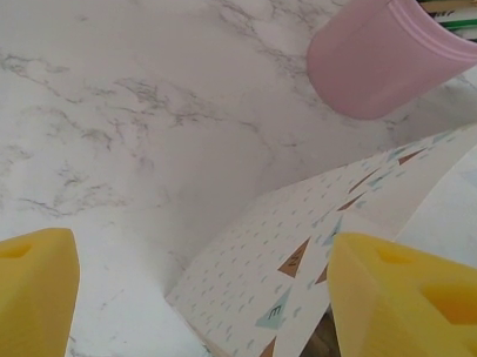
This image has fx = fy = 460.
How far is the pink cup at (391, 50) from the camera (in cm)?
37.0
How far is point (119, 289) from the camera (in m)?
0.351
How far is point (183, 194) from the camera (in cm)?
38.3
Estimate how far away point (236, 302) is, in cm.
18.6
